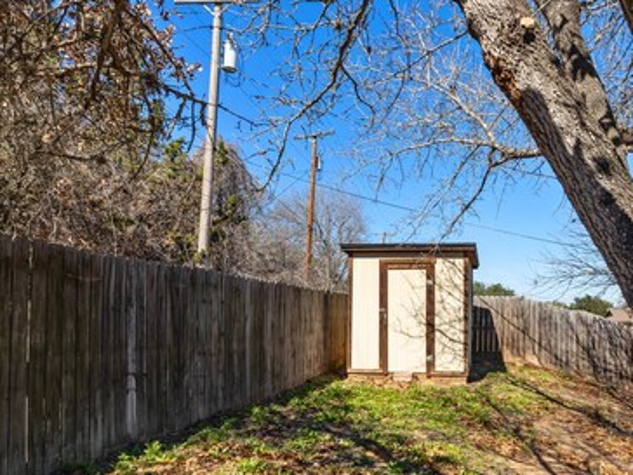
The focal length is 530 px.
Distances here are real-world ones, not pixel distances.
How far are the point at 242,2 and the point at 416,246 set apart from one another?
6753mm

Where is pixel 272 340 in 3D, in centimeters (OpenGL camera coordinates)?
(-63, -159, -823)

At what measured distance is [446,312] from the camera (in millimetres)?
9559

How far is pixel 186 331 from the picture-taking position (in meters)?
6.25

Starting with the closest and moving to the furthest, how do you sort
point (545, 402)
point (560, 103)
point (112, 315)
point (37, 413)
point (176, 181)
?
1. point (560, 103)
2. point (37, 413)
3. point (112, 315)
4. point (545, 402)
5. point (176, 181)

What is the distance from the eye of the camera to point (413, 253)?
9.78 metres

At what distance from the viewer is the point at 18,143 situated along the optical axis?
15.3 ft

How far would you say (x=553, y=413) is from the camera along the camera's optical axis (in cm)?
710

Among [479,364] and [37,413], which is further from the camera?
[479,364]

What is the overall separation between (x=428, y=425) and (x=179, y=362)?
2906 mm

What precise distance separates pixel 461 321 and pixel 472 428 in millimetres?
3750

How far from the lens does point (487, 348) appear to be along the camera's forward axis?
13.2 metres

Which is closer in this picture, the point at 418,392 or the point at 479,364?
the point at 418,392

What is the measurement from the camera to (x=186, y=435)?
5.63 metres

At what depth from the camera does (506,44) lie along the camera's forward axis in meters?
1.64

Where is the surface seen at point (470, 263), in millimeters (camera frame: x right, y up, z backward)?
(3070, -525, -10134)

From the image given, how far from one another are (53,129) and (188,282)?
2622 mm

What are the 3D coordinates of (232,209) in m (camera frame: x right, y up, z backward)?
(-2.11, 0.67, -14.74)

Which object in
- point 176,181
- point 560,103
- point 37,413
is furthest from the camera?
point 176,181

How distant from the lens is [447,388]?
28.5 feet

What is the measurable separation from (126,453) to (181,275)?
6.55 feet

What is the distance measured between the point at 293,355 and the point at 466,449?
432 cm

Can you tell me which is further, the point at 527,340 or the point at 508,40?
the point at 527,340
